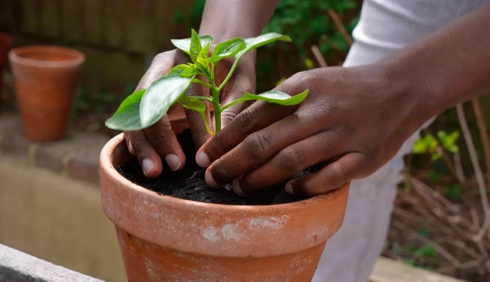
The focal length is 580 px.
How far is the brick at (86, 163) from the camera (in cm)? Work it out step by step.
Edges: (96, 145), (96, 184)
Real span ≈ 15.9 cm
Apparent span = 184 - 145 = 39 px
Distance = focal length * real span / apparent span = 580 * 15.9 / 39 = 236.5 cm
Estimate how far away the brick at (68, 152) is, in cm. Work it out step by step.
Edges: (28, 157), (108, 139)
Real span ≈ 34.4 cm
Apparent span = sqrt((108 - 28)^2 + (157 - 139)^2) = 82 px
Distance = focal length * real span / apparent span = 580 * 34.4 / 82 = 243.3 cm
